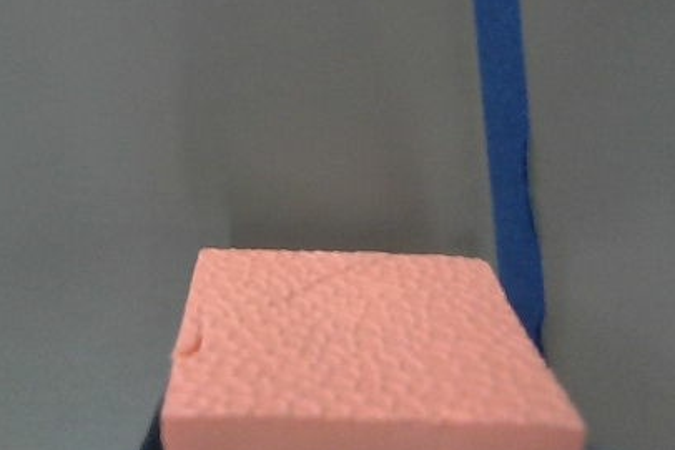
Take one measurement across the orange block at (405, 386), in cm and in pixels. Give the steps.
Physical size ≈ 6.3 cm
Edge pixels: (168, 386), (559, 386)
Size in the image = 559 - 168 = 391 px
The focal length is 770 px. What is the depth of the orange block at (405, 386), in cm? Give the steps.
Depth = focal length · physical size / size in the image = 770 · 6.3 / 391 = 12.4 cm
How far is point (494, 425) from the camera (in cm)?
11.5
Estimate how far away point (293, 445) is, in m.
0.12
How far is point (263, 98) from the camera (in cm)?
17.4
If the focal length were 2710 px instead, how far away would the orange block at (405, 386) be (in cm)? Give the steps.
Depth = focal length · physical size / size in the image = 2710 · 6.3 / 391 = 43.7 cm
